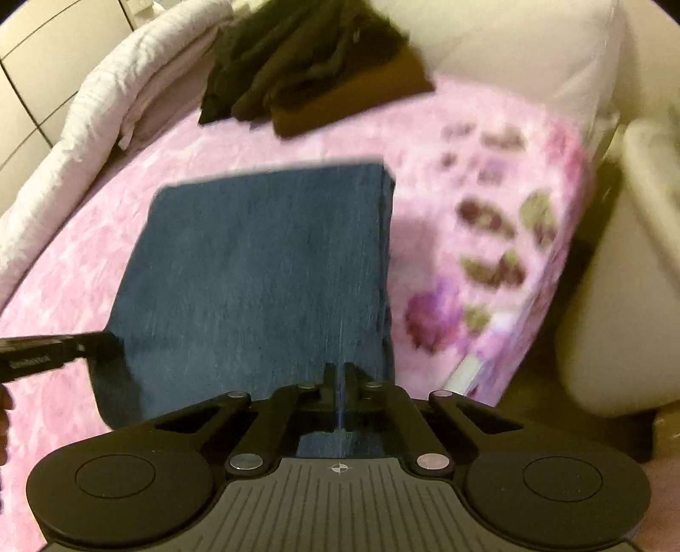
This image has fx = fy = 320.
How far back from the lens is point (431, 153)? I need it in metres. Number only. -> 0.335
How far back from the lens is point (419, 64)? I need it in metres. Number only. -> 0.379
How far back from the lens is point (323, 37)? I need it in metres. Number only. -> 0.364
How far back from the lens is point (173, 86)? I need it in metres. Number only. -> 0.595
